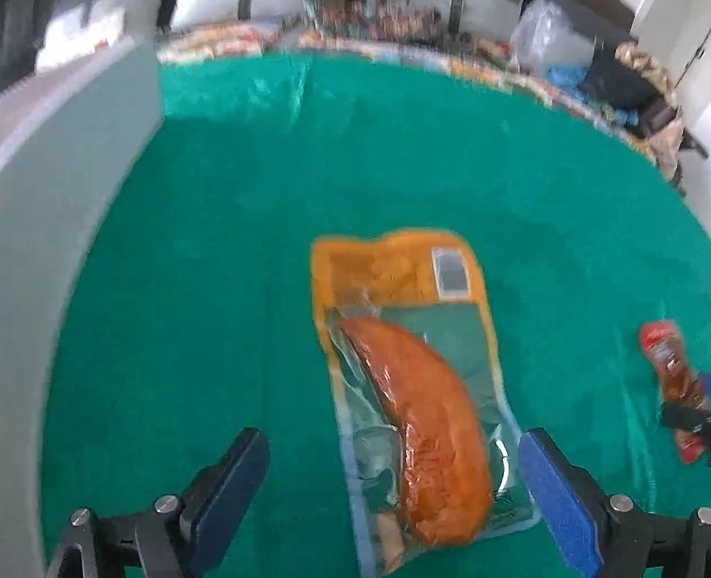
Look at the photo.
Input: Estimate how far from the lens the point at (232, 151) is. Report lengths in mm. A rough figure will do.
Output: about 238 millimeters
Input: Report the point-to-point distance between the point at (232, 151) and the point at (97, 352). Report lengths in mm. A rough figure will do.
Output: about 171 millimeters
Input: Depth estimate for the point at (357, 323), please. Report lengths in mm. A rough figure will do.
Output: about 158 millimeters
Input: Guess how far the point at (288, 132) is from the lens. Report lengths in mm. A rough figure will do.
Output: about 261 millimeters
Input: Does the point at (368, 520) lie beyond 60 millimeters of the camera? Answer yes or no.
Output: yes
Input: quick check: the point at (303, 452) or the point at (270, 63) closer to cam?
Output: the point at (303, 452)
